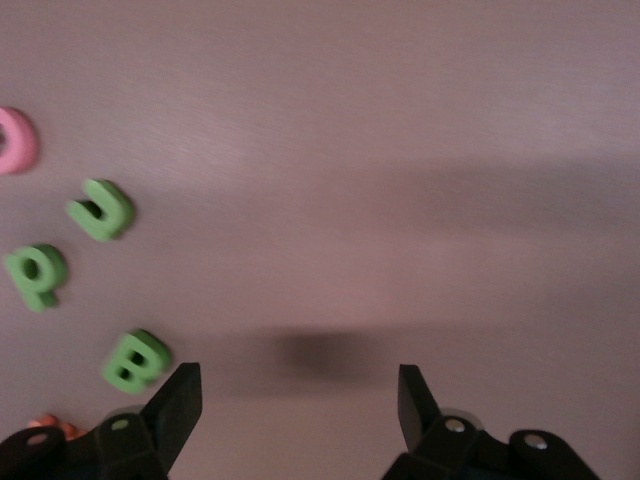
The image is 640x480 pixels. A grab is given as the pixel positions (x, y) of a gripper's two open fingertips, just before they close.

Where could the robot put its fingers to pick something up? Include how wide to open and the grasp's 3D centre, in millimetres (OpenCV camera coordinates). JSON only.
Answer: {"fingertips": [[107, 325], [171, 393]], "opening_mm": 50, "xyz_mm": [-97, 61, 204]}

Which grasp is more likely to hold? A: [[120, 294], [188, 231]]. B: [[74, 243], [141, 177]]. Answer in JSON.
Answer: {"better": "B", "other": "misses"}

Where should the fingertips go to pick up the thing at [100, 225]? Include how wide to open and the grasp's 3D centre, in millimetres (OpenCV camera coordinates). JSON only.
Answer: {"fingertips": [[69, 176], [142, 242]], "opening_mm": 48, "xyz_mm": [-107, -17, 191]}

